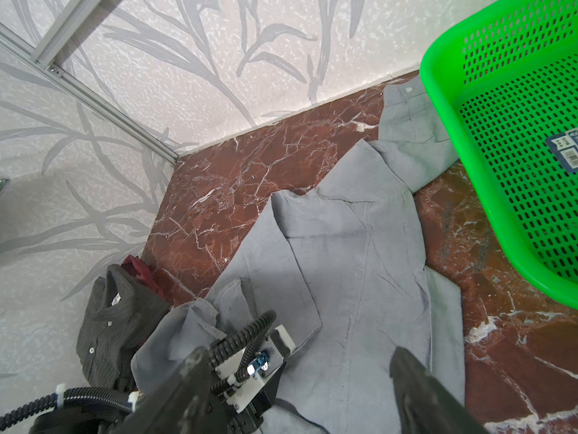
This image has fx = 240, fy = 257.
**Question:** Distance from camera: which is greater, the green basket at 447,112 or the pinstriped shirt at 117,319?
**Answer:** pinstriped shirt

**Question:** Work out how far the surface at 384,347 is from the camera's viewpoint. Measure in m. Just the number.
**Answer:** 0.319

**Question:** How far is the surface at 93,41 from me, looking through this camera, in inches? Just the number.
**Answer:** 23.5

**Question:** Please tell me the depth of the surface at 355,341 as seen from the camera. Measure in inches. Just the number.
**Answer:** 13.4

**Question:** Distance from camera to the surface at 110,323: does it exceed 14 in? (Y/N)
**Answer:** Y.

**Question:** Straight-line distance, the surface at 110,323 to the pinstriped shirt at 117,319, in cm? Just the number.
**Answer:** 3.0

